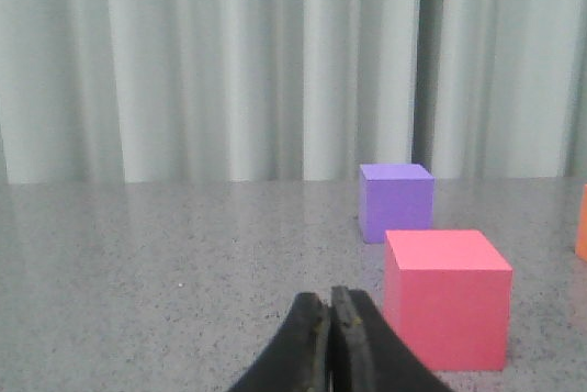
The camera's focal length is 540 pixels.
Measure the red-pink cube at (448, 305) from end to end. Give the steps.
True size ≈ 8.2 cm
Edge pixels: (448, 231), (448, 369)
Size in pixels = 369 − 231 = 138 px
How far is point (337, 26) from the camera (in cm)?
67.1
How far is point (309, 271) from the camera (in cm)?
43.1
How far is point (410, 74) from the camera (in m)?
0.69
